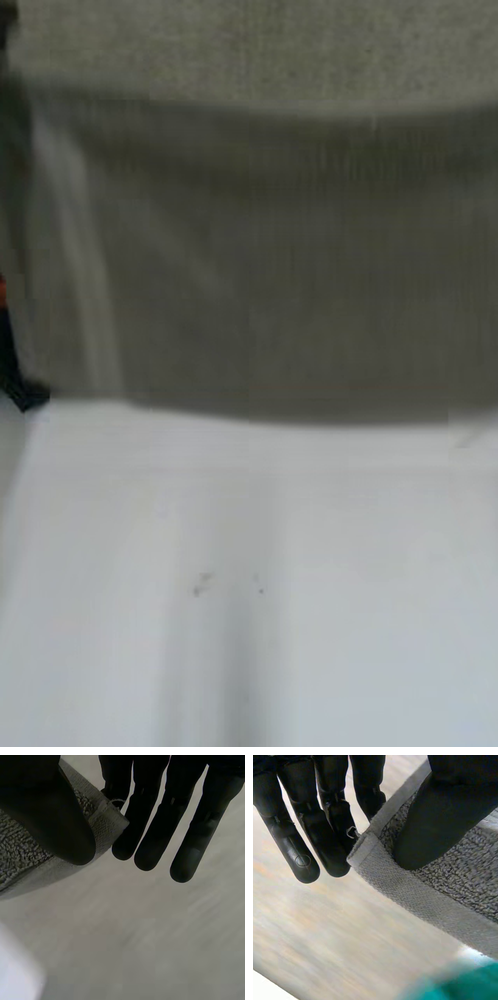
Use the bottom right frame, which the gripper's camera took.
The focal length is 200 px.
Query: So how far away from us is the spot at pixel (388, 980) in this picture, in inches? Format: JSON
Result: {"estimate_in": 20.4}
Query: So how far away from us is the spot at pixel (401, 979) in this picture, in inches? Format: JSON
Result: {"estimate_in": 20.5}
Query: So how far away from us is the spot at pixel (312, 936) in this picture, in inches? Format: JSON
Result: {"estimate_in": 20.1}
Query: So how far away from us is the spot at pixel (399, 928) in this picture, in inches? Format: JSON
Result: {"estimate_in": 20.8}
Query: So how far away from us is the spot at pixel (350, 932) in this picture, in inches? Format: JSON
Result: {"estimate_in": 20.4}
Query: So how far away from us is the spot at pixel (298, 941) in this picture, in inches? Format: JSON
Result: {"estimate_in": 20.0}
